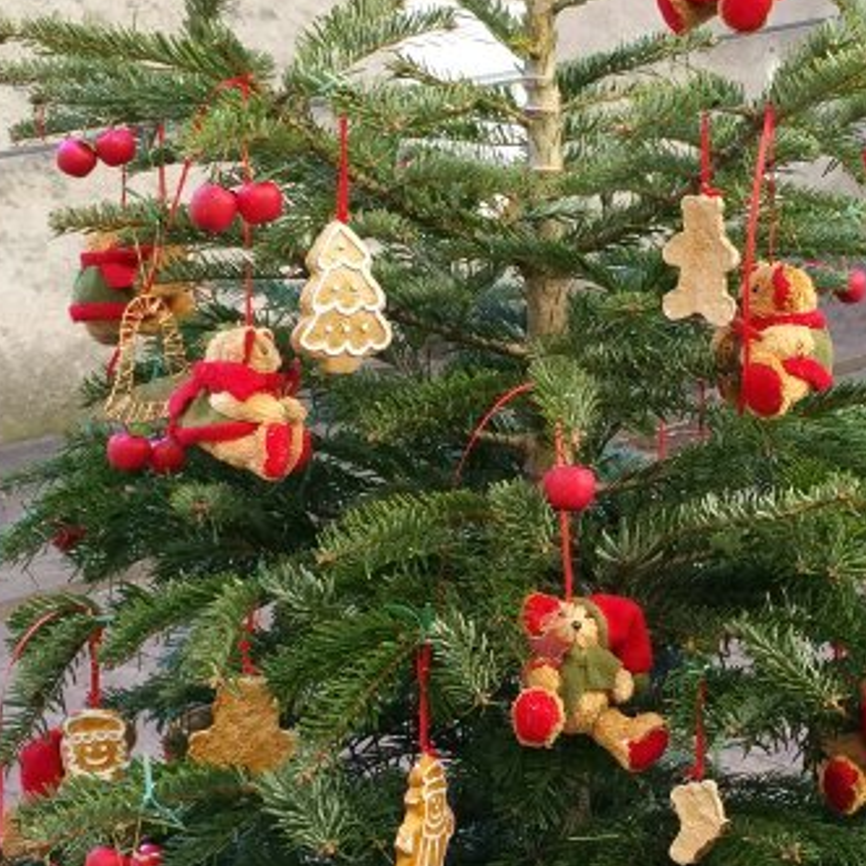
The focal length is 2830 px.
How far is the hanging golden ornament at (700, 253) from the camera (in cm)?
241.0
